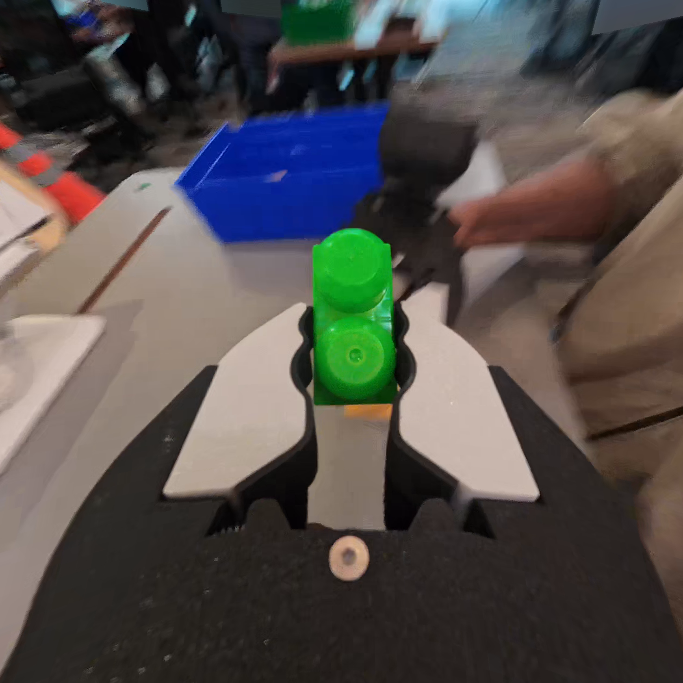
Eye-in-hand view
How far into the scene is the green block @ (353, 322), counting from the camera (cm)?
10.6
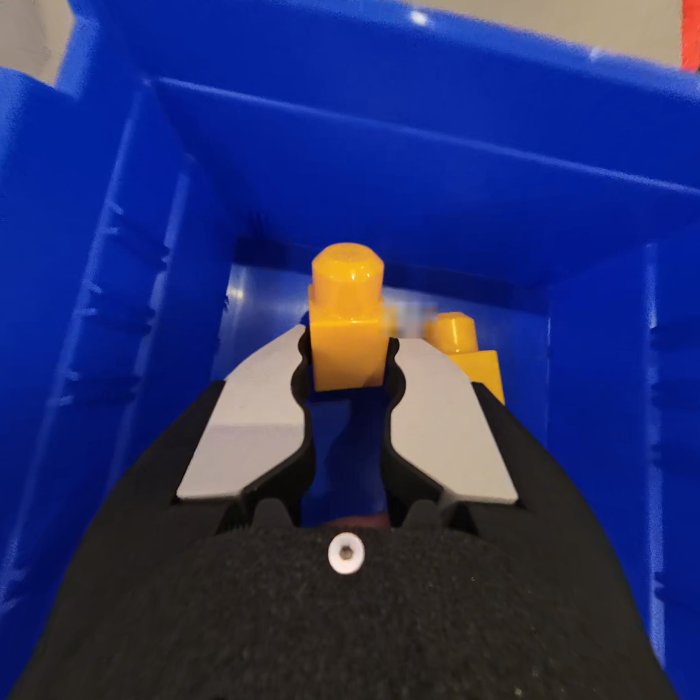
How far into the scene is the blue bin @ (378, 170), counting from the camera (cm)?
10.9
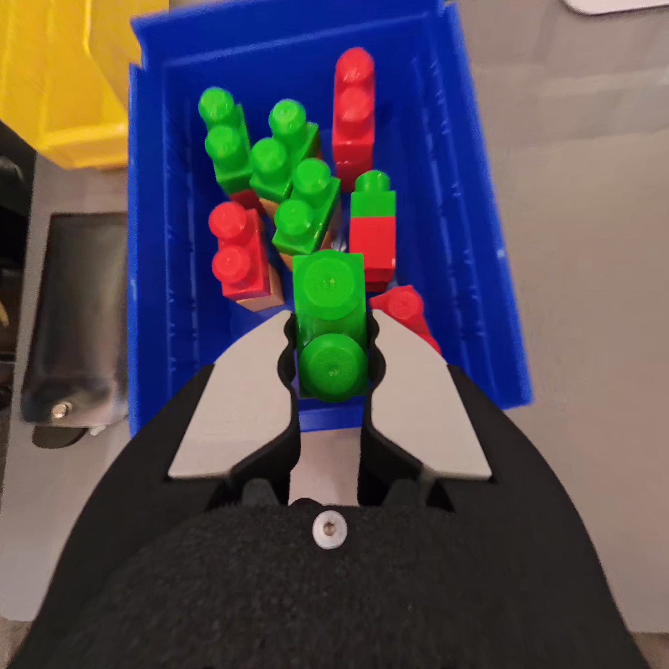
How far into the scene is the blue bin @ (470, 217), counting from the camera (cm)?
17.3
